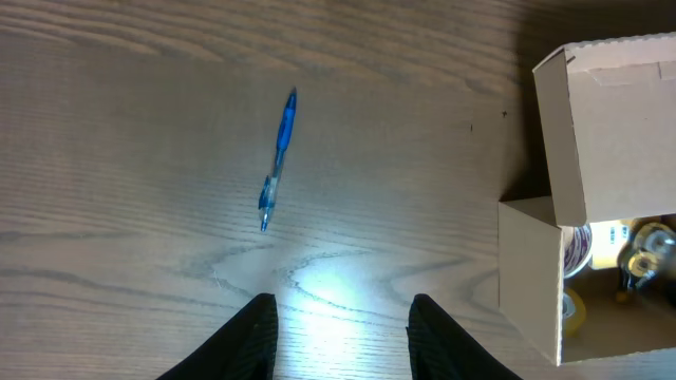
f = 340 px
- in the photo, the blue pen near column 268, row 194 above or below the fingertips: above
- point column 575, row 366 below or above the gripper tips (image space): below
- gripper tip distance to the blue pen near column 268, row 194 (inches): 10.6
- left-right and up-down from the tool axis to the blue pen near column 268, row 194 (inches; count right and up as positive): (-2.9, -3.4)
